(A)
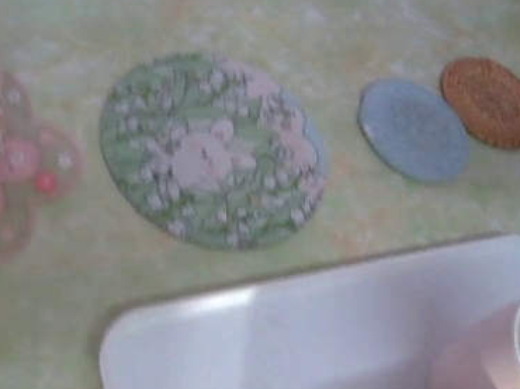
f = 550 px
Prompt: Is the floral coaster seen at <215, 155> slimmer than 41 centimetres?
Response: yes

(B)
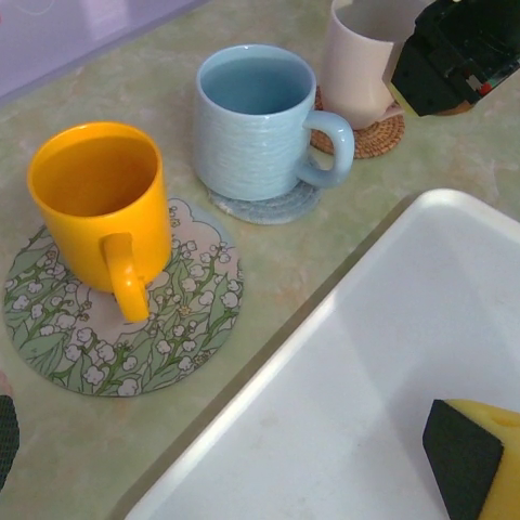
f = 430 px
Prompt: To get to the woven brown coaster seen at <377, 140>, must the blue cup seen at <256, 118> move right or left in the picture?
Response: right

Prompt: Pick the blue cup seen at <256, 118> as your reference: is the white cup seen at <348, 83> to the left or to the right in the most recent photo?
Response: right

